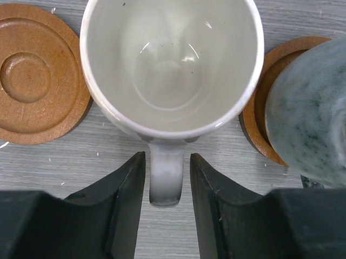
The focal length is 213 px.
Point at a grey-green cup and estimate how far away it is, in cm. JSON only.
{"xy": [308, 113], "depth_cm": 10.9}
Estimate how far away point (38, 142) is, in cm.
17.4
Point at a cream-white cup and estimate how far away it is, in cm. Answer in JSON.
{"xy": [172, 65], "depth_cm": 16.6}
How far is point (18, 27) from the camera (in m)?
0.16
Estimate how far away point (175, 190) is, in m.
0.11
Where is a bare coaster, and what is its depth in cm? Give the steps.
Pixel: (35, 73)
Edge pixels: (45, 11), (45, 142)
Size in the image = 142 - 11 = 131 px
Real size ~ 10.2 cm
Distance = focal length * real size / size in the image = 213 * 10.2 / 131 = 16.6 cm
